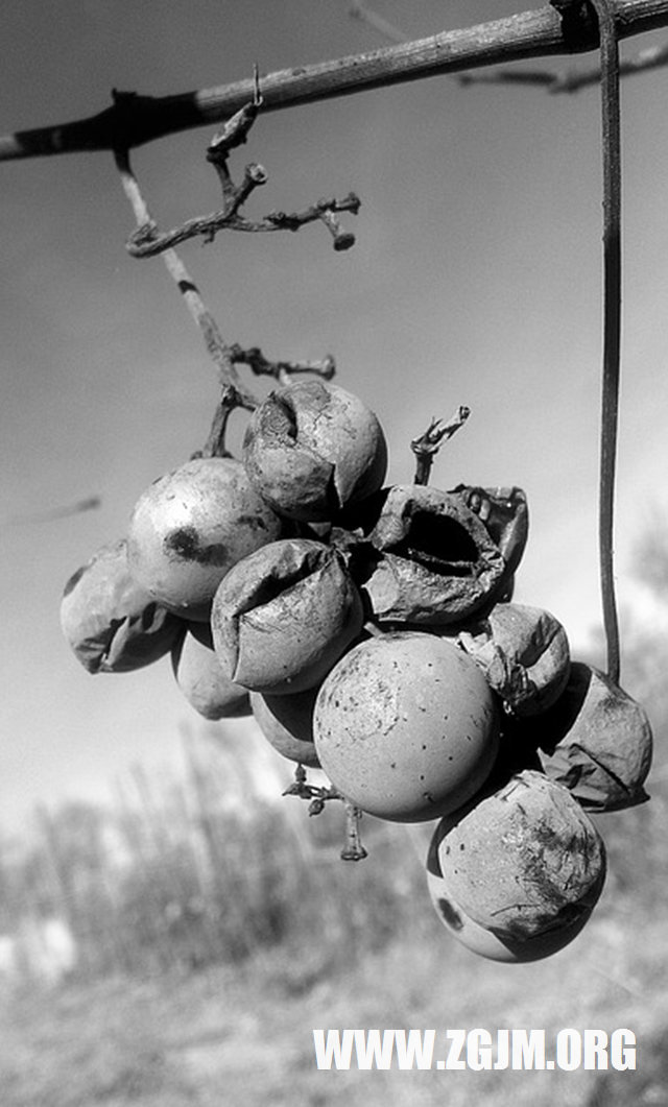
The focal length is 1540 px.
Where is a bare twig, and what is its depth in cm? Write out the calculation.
Pixel: (190, 293)
Edge pixels: (114, 151), (249, 409)
Span in pixels = sqrt((249 - 114)**2 + (409 - 151)**2) = 291 px
Physical span ~ 3.0 cm
Distance from the camera = focal length * physical span / span in pixels = 1540 * 3.0 / 291 = 15.9 cm
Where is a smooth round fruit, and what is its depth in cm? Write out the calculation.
Pixel: (407, 727)
Edge pixels: (374, 639), (437, 816)
Span in pixels = sqrt((437 - 374)**2 + (816 - 639)**2) = 188 px
Physical span ~ 1.7 cm
Distance from the camera = focal length * physical span / span in pixels = 1540 * 1.7 / 188 = 13.9 cm
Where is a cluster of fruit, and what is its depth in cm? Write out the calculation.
Pixel: (380, 658)
Edge pixels: (172, 473), (601, 858)
Span in pixels = sqrt((601 - 172)**2 + (858 - 473)**2) = 576 px
Physical span ~ 5.5 cm
Distance from the camera = focal length * physical span / span in pixels = 1540 * 5.5 / 576 = 14.7 cm
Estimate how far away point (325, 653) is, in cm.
14.5
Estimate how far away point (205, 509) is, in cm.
15.1
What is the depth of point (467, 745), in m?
0.142
